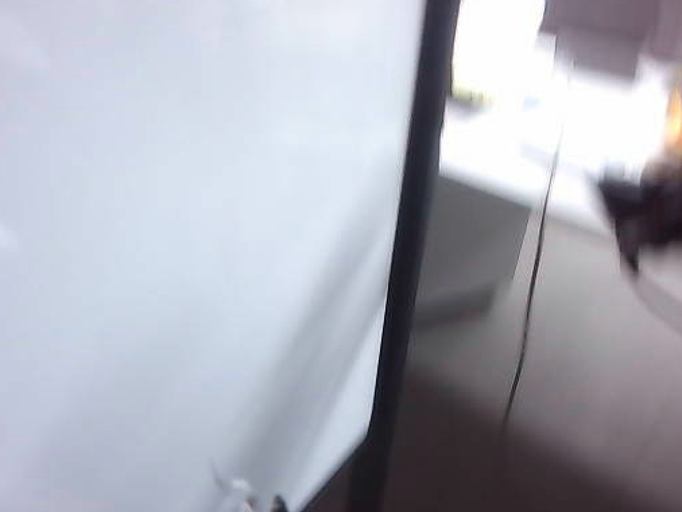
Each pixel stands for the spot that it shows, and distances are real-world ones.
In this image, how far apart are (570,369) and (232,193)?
1.663m

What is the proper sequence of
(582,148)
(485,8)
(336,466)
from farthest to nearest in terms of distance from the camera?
1. (485,8)
2. (582,148)
3. (336,466)

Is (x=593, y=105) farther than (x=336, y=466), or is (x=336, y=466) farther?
(x=593, y=105)

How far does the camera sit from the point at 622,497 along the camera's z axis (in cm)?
143.4

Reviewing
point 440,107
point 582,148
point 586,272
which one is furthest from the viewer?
point 586,272

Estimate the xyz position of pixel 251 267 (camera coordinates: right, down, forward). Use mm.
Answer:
(-55, 7, 370)

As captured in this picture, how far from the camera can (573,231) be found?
7.922 ft

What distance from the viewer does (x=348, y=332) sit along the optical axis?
0.538 m

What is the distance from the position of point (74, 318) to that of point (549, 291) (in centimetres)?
202.2

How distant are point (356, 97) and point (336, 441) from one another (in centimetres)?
35.5

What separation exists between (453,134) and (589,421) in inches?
34.84

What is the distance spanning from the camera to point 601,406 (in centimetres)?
167.5

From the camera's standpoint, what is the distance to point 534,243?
2.125 meters

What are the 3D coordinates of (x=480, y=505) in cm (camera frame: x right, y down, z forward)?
(31.6, 56.8, 138.8)

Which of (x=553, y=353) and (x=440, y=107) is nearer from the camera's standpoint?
(x=440, y=107)

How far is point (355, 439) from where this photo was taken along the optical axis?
65.8 centimetres

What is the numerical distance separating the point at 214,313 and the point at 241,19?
0.161 meters

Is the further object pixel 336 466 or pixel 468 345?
pixel 468 345

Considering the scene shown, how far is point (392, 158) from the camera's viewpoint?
0.486 meters

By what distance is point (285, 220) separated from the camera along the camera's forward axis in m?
0.383

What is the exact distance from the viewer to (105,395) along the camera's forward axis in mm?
300

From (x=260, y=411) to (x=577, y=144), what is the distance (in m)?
0.923

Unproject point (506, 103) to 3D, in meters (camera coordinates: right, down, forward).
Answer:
(0.336, -0.311, 1.273)
